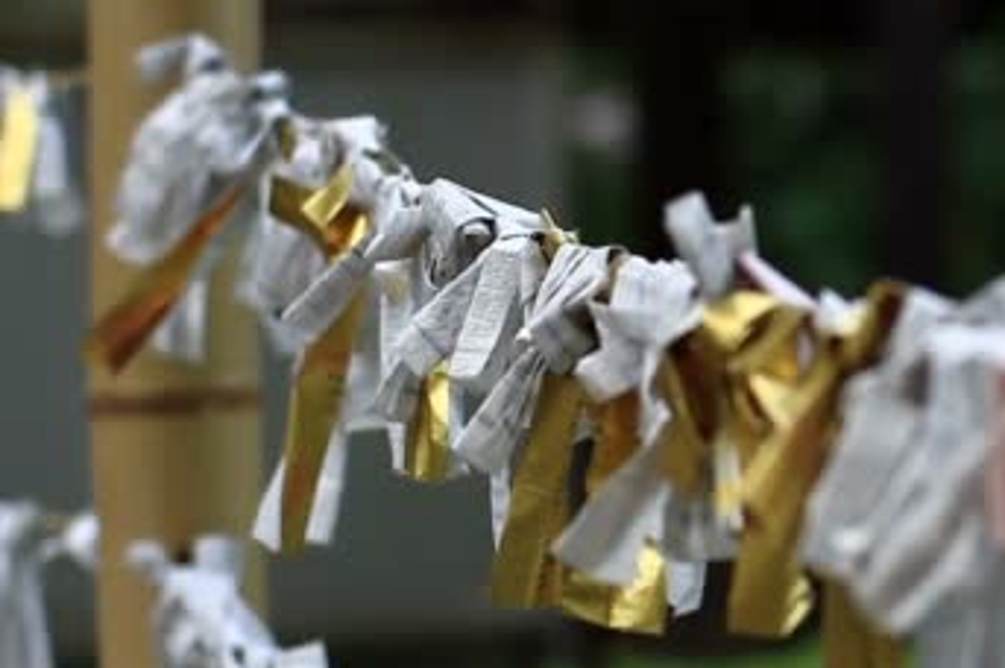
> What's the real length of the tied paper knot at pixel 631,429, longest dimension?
0.08 m
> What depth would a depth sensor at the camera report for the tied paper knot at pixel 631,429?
1.21 m
